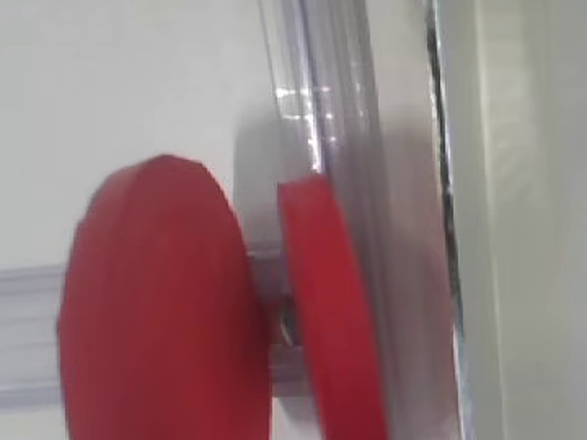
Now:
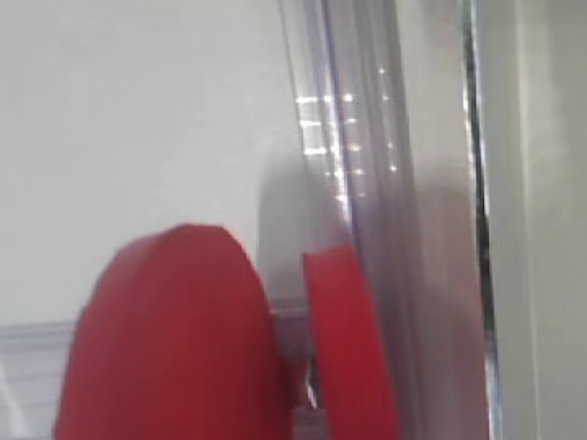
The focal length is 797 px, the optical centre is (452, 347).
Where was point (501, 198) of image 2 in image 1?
[462, 143]
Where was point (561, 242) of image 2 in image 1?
[519, 184]
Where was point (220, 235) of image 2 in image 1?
[199, 171]
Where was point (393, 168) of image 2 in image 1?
[362, 114]
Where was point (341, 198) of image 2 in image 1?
[313, 141]
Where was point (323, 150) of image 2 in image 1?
[294, 92]
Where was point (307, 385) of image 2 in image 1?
[282, 325]
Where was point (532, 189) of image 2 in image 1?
[491, 134]
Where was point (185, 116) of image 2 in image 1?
[162, 66]
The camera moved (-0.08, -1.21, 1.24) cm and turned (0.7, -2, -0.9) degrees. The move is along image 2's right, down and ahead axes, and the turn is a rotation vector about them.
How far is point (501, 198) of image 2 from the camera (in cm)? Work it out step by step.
Same point in image 1: (462, 143)
Lens distortion: small
Corrected for the turn = (462, 143) rotated by (-0.7, 2, 0.9) degrees = (493, 154)
Parallax in y = 154 − 198 = -44 px
Pixels from centre = 154 − 347 = -193 px
Depth = (focal length × move down − pixels from centre × move ahead) / parallax = (797 × (-1.21) − (-193) × 1.24) / (-44) = (-964.37 − (-239.32)) / (-44) = -725.05 / (-44) = 16.5 cm
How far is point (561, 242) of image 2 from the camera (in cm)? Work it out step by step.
Same point in image 1: (519, 184)
Lens distortion: small
Corrected for the turn = (519, 184) rotated by (-0.7, 2, 0.9) degrees = (549, 195)
Parallax in y = 195 − 242 = -47 px
Pixels from centre = 195 − 347 = -152 px
Depth = (focal length × move down − pixels from centre × move ahead) / parallax = (797 × (-1.21) − (-152) × 1.24) / (-47) = (-964.37 − (-188.48)) / (-47) = -775.89 / (-47) = 16.5 cm
